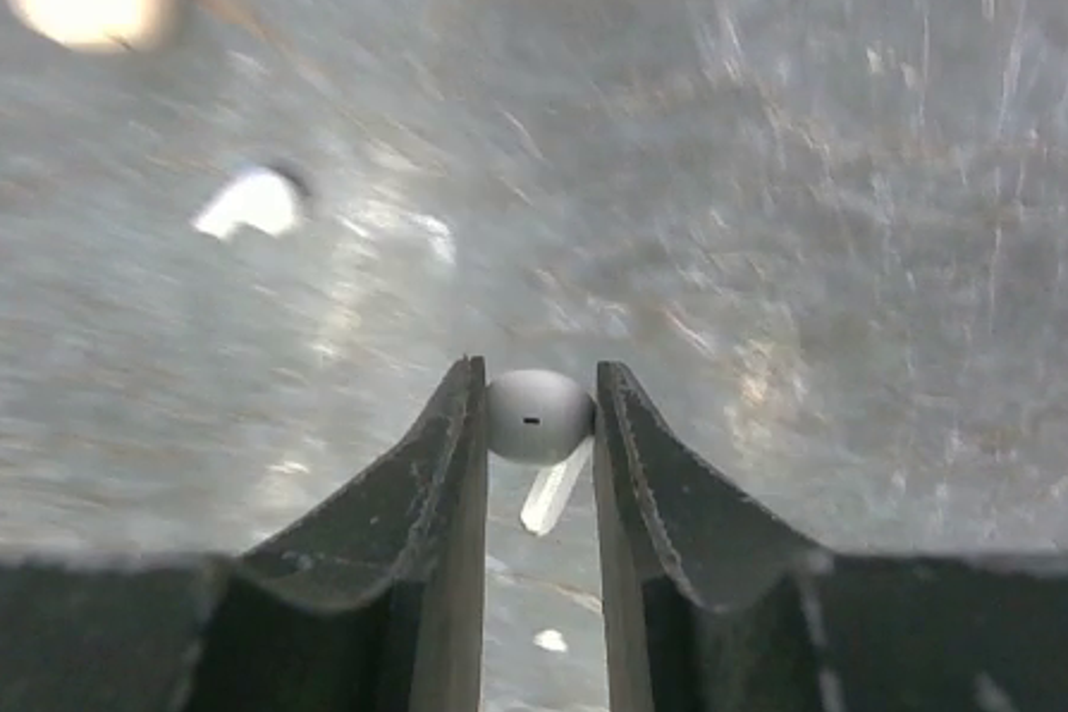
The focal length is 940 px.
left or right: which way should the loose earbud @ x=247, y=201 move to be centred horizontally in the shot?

Right

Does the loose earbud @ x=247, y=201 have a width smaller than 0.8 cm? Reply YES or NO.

NO

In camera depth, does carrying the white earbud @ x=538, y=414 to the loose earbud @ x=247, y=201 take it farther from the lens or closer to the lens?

Farther

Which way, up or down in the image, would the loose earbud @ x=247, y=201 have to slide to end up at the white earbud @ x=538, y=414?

Down

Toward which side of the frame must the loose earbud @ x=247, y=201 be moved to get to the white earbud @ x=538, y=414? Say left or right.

Right

